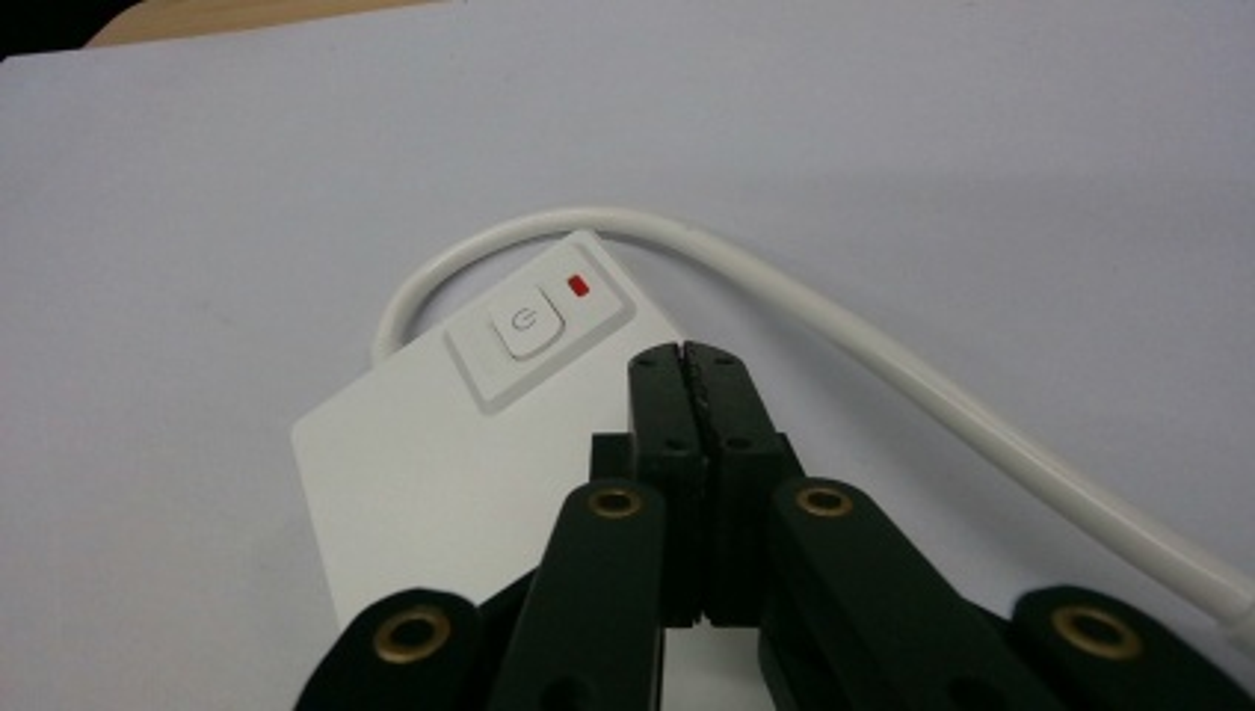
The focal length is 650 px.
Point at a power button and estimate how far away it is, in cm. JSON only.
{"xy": [525, 318], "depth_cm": 14.0}
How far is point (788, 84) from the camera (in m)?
0.196
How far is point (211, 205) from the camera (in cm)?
26.1
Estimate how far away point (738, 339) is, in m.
0.154
